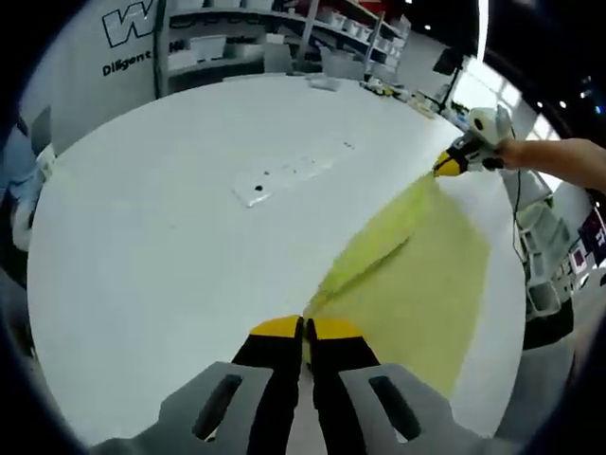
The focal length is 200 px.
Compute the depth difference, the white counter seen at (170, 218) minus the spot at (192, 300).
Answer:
The range offset of the white counter seen at (170, 218) beyond the spot at (192, 300) is 0.045 m.
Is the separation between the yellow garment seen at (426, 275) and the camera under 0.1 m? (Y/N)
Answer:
N
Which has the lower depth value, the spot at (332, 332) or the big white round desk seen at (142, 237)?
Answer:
From the camera's viewpoint, the closer of the spot at (332, 332) and the big white round desk seen at (142, 237) is the spot at (332, 332).
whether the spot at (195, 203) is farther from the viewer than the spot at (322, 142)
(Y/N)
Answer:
N
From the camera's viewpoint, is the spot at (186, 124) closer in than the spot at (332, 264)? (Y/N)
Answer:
N
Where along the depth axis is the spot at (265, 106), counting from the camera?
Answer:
The camera sees the spot at (265, 106) at a depth of 0.449 m.
